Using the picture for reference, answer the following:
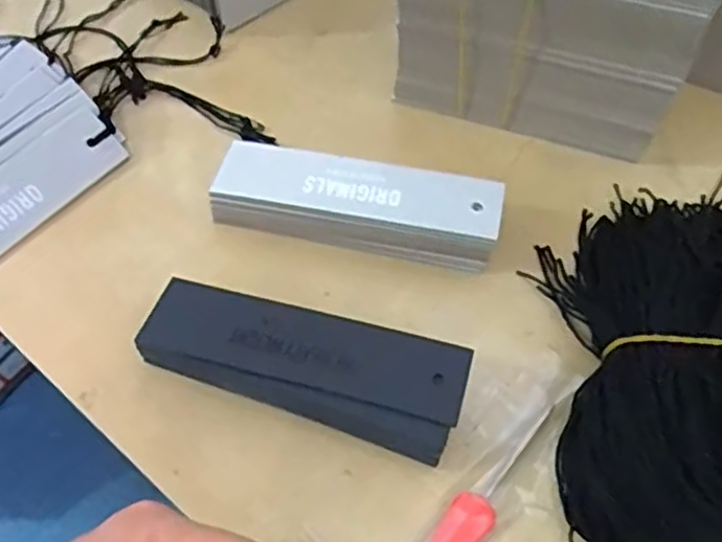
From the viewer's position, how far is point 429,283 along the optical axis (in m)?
0.311

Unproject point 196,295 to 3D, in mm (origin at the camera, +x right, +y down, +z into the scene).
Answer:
(-68, 10, 290)

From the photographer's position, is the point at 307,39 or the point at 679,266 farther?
the point at 307,39

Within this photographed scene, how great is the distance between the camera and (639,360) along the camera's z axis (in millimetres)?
249

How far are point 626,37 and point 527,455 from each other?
0.173 m

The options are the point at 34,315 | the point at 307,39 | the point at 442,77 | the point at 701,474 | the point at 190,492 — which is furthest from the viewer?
the point at 307,39

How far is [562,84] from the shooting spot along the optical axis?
1.052 feet

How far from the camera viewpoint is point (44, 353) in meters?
0.301

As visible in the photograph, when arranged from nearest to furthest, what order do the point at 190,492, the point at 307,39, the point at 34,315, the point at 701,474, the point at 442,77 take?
the point at 701,474 < the point at 190,492 < the point at 34,315 < the point at 442,77 < the point at 307,39

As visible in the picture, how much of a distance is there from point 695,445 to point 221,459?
0.554ft

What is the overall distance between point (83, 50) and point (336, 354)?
9.82 inches

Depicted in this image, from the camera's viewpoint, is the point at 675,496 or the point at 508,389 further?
the point at 508,389

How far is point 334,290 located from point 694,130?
0.203 m

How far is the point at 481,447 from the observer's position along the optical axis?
270 millimetres

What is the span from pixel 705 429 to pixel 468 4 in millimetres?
191

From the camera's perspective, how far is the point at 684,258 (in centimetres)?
27.1

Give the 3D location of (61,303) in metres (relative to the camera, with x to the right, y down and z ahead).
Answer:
(-0.134, 0.015, 0.314)

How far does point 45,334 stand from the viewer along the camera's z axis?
0.307 metres

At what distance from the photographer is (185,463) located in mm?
276

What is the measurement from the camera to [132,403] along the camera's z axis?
290 mm

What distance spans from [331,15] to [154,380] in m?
0.236

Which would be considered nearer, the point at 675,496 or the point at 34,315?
the point at 675,496

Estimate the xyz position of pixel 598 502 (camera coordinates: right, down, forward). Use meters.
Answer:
(0.080, 0.078, 0.237)
